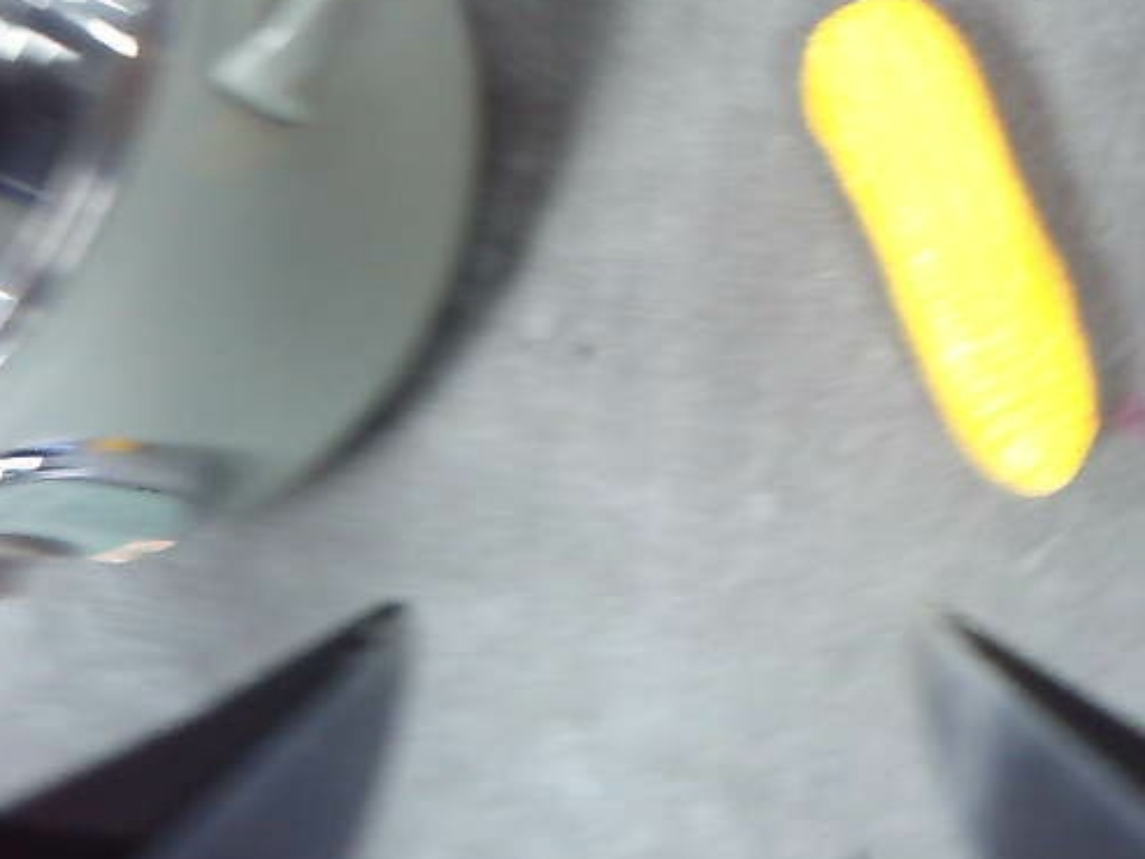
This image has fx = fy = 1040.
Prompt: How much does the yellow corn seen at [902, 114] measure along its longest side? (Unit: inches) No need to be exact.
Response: About 5 inches.

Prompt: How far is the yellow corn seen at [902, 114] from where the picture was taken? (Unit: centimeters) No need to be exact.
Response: 26 centimeters from the camera.

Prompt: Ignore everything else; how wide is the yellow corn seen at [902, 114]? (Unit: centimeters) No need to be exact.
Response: It measures about 4 centimeters.

